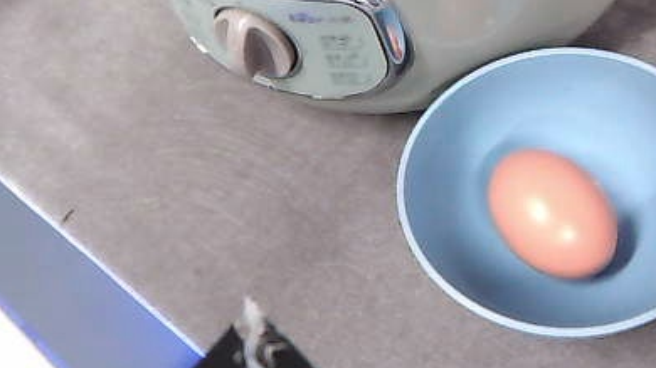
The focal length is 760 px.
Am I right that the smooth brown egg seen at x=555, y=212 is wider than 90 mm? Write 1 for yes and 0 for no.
0

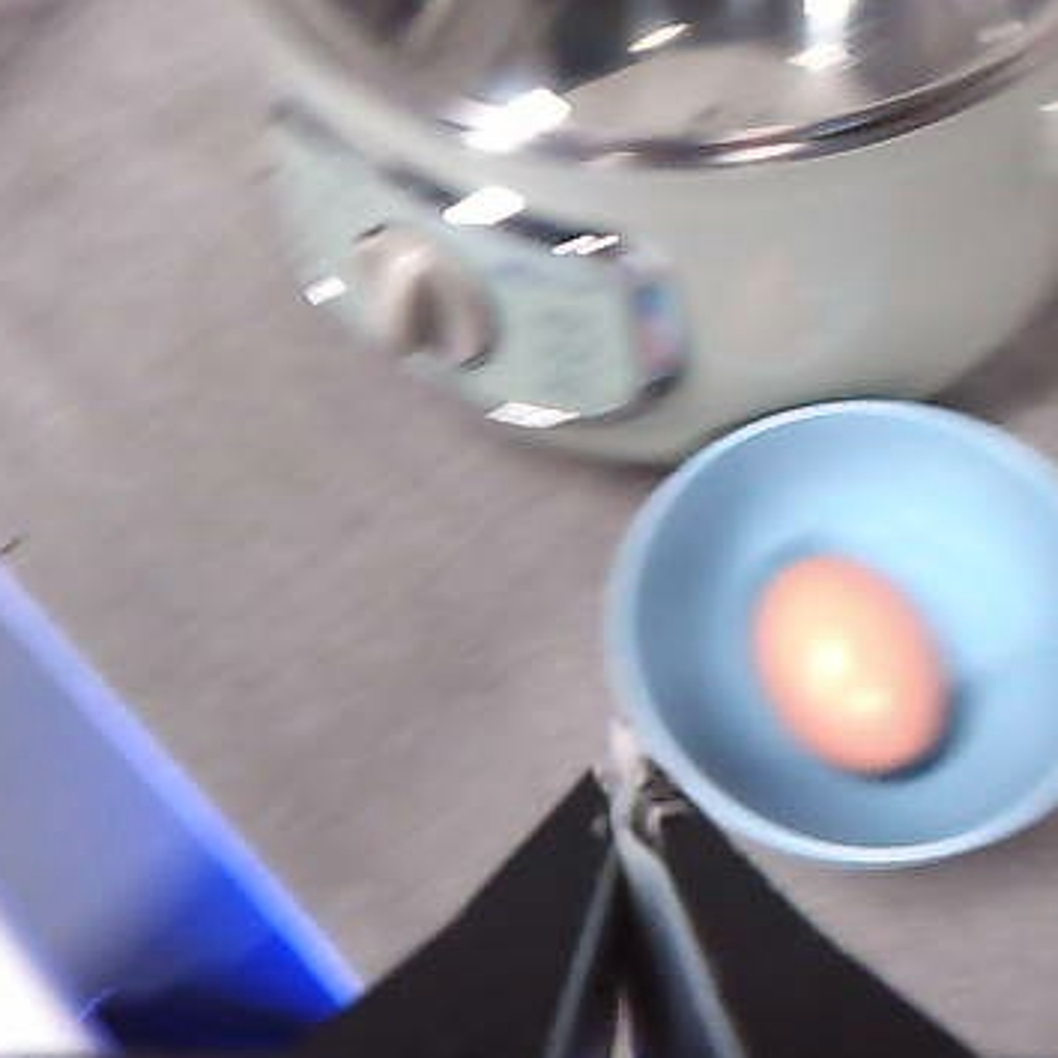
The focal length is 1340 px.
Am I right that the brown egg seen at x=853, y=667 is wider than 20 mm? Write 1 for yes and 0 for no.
1

